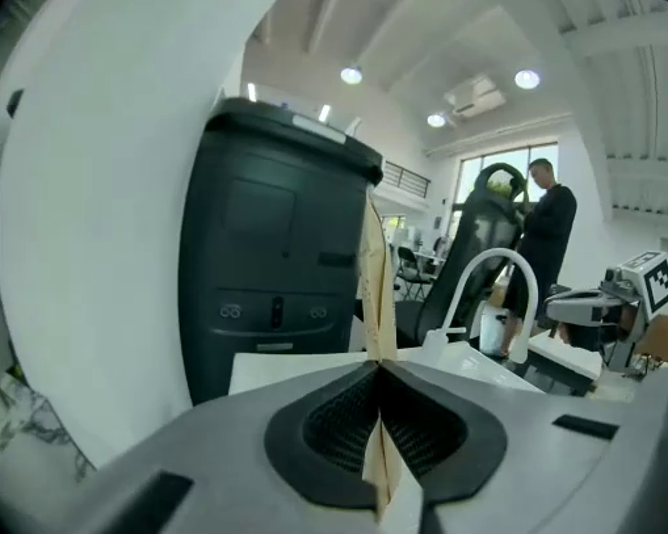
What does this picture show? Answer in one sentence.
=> A wide-angle gripper view of a bright white room shows a thin tan item between the jaws, a large dark machine or cabinet, a white curved tube, and a person in dark clothes standing near a window.
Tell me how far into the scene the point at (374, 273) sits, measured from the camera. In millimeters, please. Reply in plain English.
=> Approximately 117 millimeters.
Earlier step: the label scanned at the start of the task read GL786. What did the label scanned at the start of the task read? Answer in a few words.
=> It read GL786
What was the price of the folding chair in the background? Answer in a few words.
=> Can't tell from the photo
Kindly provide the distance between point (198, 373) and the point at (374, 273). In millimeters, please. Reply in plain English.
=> ~603 millimeters
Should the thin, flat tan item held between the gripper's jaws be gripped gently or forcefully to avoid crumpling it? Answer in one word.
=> Gently
